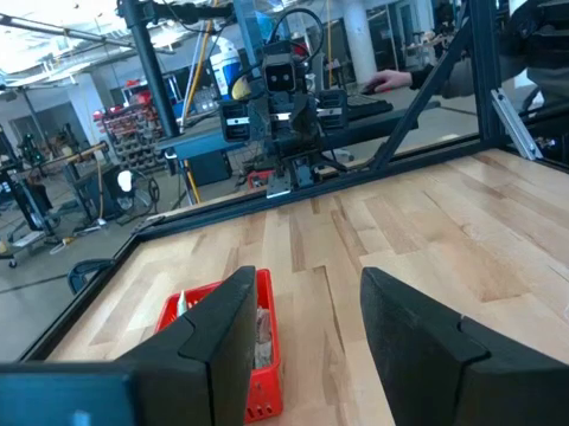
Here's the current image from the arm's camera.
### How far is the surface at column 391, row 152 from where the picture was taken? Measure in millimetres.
~739 mm

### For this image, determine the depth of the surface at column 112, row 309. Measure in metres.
~0.535 m

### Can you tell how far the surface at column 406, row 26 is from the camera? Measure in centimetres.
~352.1 cm

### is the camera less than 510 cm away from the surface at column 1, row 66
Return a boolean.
True

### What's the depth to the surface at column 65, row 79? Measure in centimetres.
~395.3 cm

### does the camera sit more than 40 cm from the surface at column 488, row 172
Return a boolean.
True

